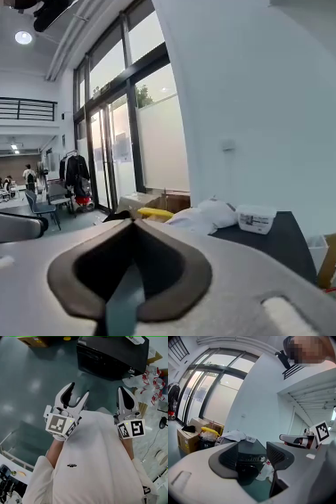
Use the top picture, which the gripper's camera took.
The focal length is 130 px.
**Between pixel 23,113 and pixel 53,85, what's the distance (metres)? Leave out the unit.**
1.45

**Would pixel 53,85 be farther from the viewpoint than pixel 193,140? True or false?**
true

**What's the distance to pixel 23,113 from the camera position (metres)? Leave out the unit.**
2.26

